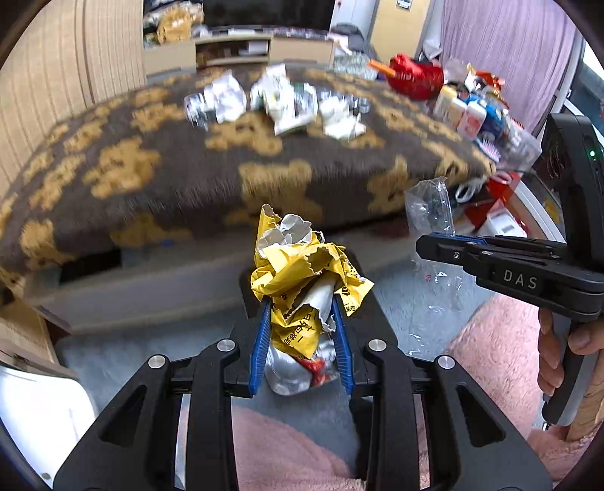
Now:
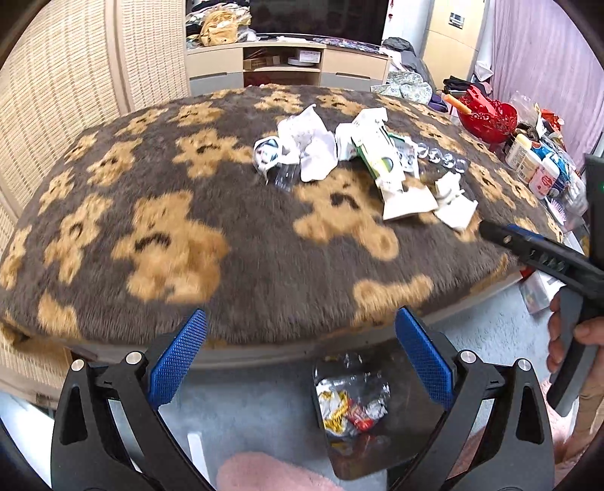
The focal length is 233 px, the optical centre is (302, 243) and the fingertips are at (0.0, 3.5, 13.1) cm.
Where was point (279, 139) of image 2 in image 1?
[202, 95]
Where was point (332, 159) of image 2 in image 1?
[241, 106]
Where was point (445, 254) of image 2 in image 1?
[327, 153]
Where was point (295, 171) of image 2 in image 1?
[212, 115]
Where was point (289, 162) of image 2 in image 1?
[207, 110]
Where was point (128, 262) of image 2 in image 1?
[94, 181]
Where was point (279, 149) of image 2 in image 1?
[201, 102]
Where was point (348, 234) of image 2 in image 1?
[243, 144]
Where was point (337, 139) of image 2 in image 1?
[251, 96]
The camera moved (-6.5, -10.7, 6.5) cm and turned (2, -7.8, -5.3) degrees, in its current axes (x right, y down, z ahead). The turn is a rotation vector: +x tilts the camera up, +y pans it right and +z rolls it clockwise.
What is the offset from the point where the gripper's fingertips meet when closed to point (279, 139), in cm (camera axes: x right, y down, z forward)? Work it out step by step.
In image 1: (202, 95)
Lens distortion: too large to triangulate
Estimated depth: about 25.5 cm
Right of the camera: about -2.7 cm
Down from the camera: about -12.3 cm
Offset = (right, down, depth) - fingertips = (-2.7, -12.3, 25.5) - (0.0, 3.5, 13.1) = (-2.7, -15.8, 12.4) cm
Would closing now pinch that exact spot? no
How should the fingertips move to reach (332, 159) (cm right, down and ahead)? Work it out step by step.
In image 1: (241, 106)
Lens distortion: too large to triangulate
Estimated depth: about 25.6 cm
Right of the camera: about 3.5 cm
Down from the camera: about -9.7 cm
Offset = (right, down, depth) - fingertips = (3.5, -9.7, 25.6) - (0.0, 3.5, 13.1) = (3.5, -13.2, 12.5) cm
Would closing now pinch that exact spot? no
